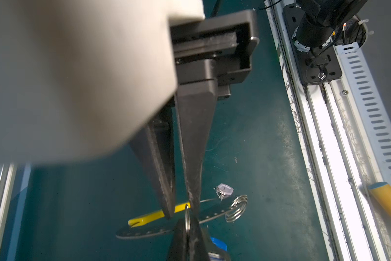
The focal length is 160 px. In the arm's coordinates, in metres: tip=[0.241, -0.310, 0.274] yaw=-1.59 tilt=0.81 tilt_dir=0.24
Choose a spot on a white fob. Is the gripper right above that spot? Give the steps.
White fob: pixel (225, 189)
Going straight down, the gripper lands at: (219, 191)
Gap right in the picture ≈ 0.013 m
Gap up in the picture ≈ 0.004 m
Picture right, in the arm's axes = (cos(yaw), sin(yaw)) = (cos(-1.59), sin(-1.59)) = (-0.019, -1.000)
Picture up, in the arm's axes = (-sin(yaw), cos(yaw)) = (1.000, -0.019)
Move = gap right × picture right + gap up × picture up = 0.013 × (-0.019, -1.000) + 0.004 × (1.000, -0.019) = (0.004, -0.013) m
Target = tip + move = (0.241, -0.310) + (0.004, -0.013) = (0.245, -0.323) m
Length of the move = √(0.004² + (-0.013)²) = 0.014 m
Lined up (within 0.02 m)? 0.014 < 0.02, so yes
